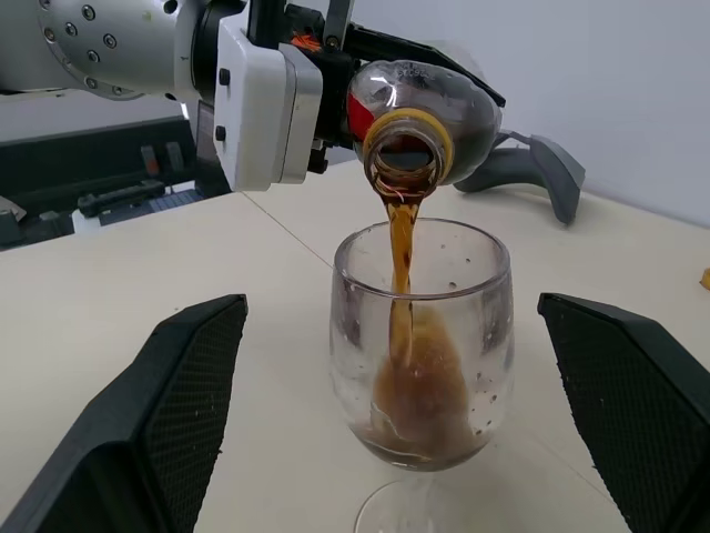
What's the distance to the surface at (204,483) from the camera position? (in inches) approx. 3.0 in
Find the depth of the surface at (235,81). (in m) approx. 0.146 m
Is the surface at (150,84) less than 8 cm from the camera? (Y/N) N
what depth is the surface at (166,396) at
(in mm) approx. 61 mm
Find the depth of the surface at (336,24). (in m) approx. 0.170 m
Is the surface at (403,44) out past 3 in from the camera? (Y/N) Y
